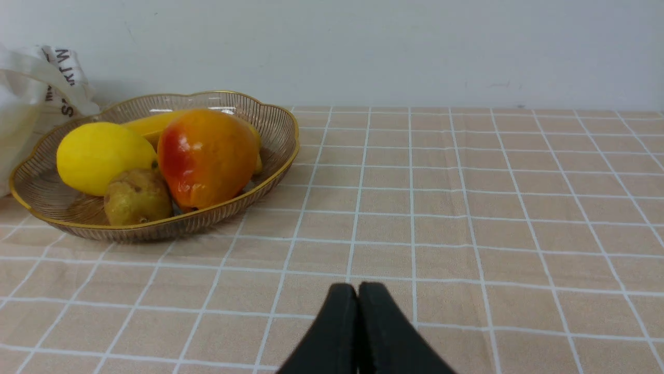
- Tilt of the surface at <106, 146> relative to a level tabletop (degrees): 32
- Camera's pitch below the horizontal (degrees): 34
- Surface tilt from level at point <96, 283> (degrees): 0
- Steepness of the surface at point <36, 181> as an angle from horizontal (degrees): 35
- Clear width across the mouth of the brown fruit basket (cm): 23.1
